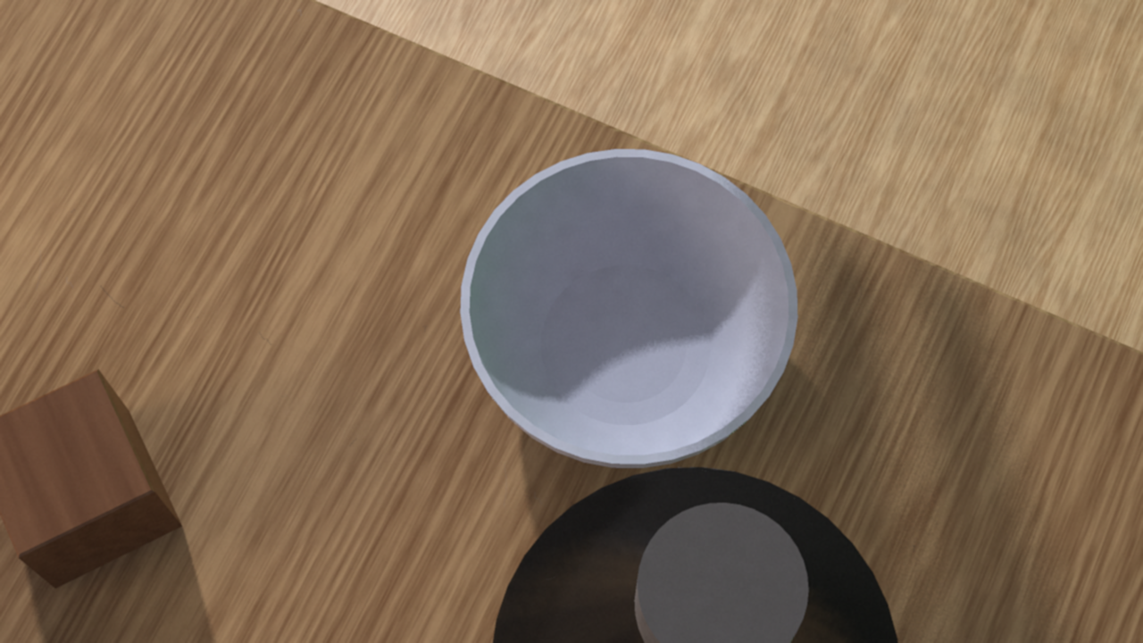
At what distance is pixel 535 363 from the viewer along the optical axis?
0.664 m

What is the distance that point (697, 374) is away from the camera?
666 mm

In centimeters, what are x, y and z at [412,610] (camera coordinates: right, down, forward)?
(-5.4, 9.9, 64.2)

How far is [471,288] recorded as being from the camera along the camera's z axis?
0.633 metres

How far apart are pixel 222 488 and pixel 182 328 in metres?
0.062

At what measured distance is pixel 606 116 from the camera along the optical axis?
1.633m

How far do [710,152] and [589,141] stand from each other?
0.928 m

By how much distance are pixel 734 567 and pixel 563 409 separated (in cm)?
32.9

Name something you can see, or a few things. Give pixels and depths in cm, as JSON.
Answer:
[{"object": "bowl", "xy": [629, 307], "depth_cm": 67.6}]

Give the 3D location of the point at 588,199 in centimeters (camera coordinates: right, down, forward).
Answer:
(0.6, -4.3, 66.5)

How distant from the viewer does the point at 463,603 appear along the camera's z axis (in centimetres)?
64.3

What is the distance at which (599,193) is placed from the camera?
66.4cm

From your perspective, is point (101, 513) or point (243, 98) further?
point (243, 98)

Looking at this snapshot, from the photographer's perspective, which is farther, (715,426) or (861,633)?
(715,426)

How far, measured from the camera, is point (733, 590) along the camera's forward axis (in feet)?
1.079

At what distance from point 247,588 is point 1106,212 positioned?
1.127 m

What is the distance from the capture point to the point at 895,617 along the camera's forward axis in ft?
2.102

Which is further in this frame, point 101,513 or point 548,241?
point 548,241
